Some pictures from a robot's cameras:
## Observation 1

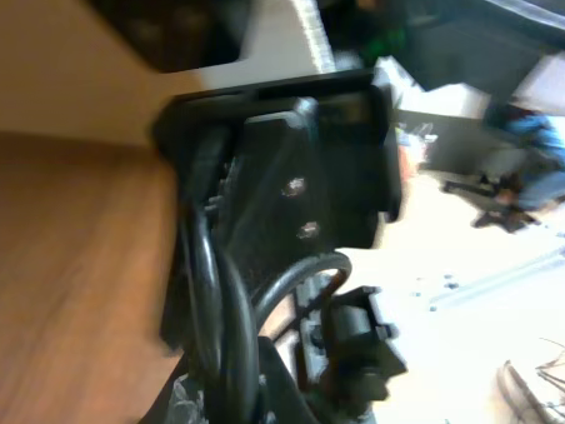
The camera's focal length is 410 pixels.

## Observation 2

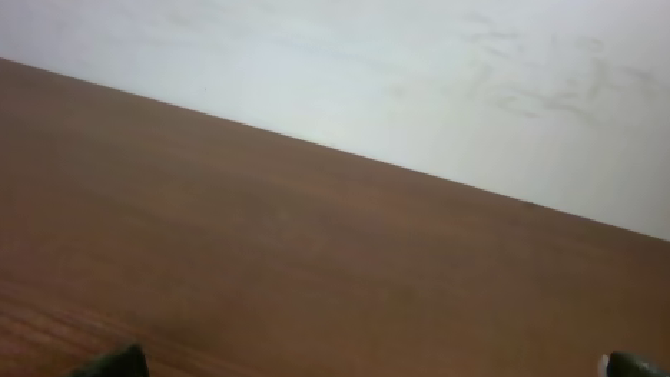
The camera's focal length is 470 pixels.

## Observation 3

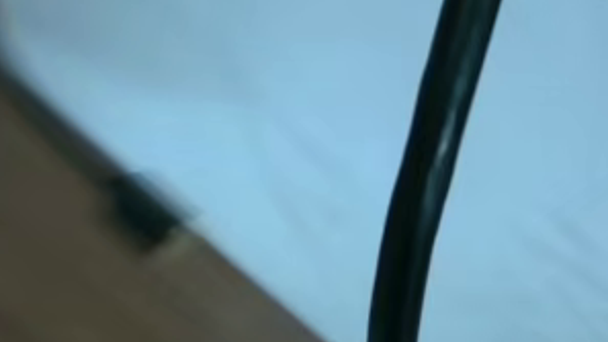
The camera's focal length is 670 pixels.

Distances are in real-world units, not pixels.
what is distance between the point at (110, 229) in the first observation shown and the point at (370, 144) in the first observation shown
587 millimetres
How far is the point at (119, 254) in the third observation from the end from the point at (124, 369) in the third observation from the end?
197 millimetres
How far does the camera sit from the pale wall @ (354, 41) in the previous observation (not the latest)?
590 millimetres
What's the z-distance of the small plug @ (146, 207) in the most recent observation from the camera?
425 millimetres
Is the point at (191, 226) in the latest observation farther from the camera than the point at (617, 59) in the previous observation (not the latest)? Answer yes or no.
no
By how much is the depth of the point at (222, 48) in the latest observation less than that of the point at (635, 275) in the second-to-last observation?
144 millimetres
